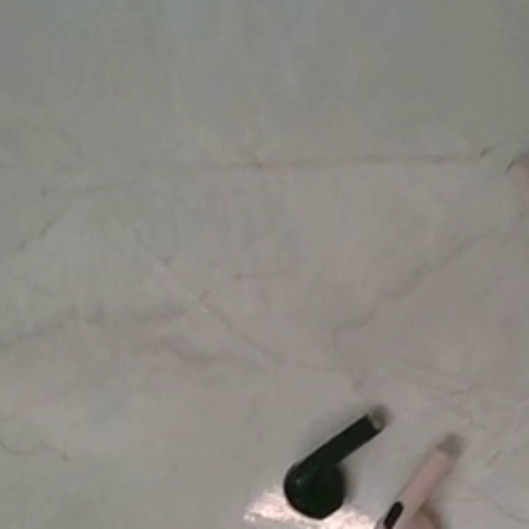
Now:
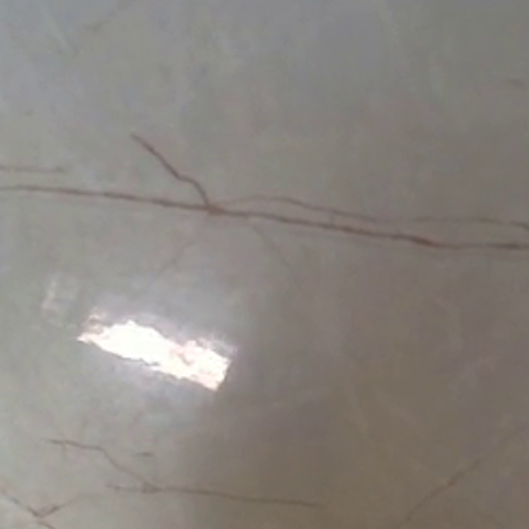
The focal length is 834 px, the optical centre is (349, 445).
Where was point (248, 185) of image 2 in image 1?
[267, 155]
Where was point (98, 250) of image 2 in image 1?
[225, 185]
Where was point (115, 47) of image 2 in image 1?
[233, 120]
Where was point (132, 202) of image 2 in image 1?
[236, 166]
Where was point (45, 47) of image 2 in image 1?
[215, 123]
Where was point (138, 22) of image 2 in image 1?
[239, 112]
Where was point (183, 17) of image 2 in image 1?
[250, 109]
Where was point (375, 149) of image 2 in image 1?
[300, 137]
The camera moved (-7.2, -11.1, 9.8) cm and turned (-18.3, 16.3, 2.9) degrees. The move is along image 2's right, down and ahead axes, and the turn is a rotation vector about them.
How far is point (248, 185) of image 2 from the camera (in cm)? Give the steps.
In image 1: (267, 155)
Lens distortion: small
Without the rotation = (267, 155) rotated by (18.3, -16.3, -2.9) degrees = (-60, -227)
Parallax in y = -227 − 185 = -412 px
Pixels from centre = -227 − 445 = -672 px
Depth = (focal length × move down − pixels from centre × move ahead) / parallax = (834 × (-11.1) − (-672) × 9.8) / (-412) = (-9257.4 − (-6585.6)) / (-412) = -2671.8 / (-412) = 6.5 cm
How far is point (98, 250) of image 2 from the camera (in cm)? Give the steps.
In image 1: (225, 185)
Lens distortion: small
Without the rotation = (225, 185) rotated by (18.3, -16.3, -2.9) degrees = (-113, -187)
Parallax in y = -187 − 250 = -437 px
Pixels from centre = -187 − 445 = -632 px
Depth = (focal length × move down − pixels from centre × move ahead) / parallax = (834 × (-11.1) − (-632) × 9.8) / (-437) = (-9257.4 − (-6193.6)) / (-437) = -3063.8 / (-437) = 7.0 cm
